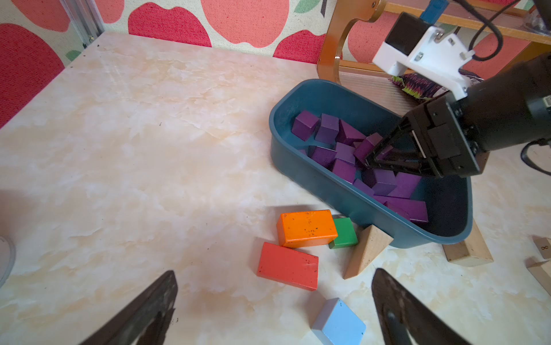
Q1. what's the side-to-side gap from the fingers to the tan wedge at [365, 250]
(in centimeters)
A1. right by 10 cm

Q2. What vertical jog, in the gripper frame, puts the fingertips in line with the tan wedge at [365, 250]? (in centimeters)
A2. down by 7 cm

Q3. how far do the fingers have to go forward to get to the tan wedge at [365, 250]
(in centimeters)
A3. about 8 cm

